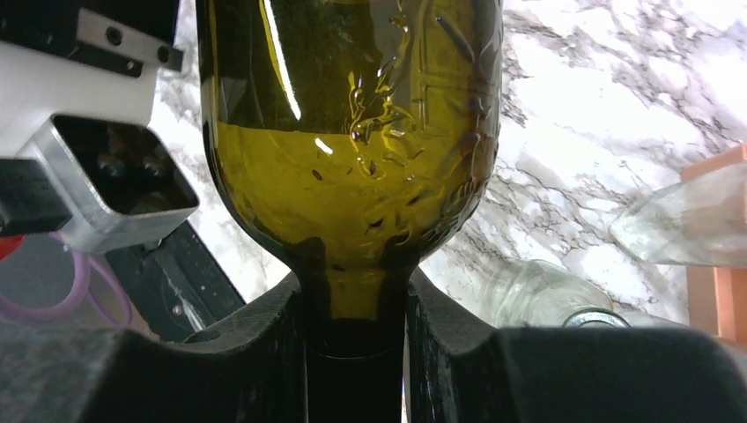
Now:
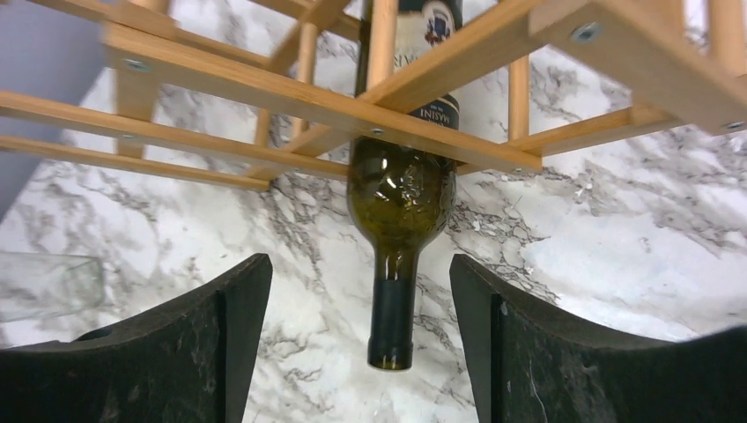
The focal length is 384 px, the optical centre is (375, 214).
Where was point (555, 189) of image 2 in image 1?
[547, 44]
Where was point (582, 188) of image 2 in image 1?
[567, 46]
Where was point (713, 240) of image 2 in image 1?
[649, 97]
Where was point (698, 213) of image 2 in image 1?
[645, 77]
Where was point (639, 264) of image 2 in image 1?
[591, 105]
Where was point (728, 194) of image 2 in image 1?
[671, 66]
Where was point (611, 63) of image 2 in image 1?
out of view
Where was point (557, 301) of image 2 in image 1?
[525, 121]
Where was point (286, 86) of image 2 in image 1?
out of view
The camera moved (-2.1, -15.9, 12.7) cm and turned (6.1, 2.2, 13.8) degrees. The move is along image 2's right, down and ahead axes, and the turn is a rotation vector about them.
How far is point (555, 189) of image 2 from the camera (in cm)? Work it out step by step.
Same point in image 1: (547, 44)
Lens distortion: small
With the camera's turn undone = (547, 44) rotated by (-6.1, -2.2, -13.8) degrees = (485, 61)
Shift in y = 61 − 189 = -128 px
Pixels from centre = 61 − 214 = -153 px
Depth = (focal length × move down − pixels from centre × move ahead) / shift = (384 × (-15.9) − (-153) × 12.7) / (-128) = (-6105.6 − (-1943.1)) / (-128) = -4162.5 / (-128) = 32.5 cm
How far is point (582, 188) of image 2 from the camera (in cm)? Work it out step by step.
Same point in image 1: (567, 46)
Lens distortion: small
With the camera's turn undone = (567, 46) rotated by (-6.1, -2.2, -13.8) degrees = (503, 58)
Shift in y = 58 − 188 = -130 px
Pixels from centre = 58 − 214 = -156 px
Depth = (focal length × move down − pixels from centre × move ahead) / shift = (384 × (-15.9) − (-156) × 12.7) / (-130) = (-6105.6 − (-1981.2)) / (-130) = -4124.4 / (-130) = 31.7 cm
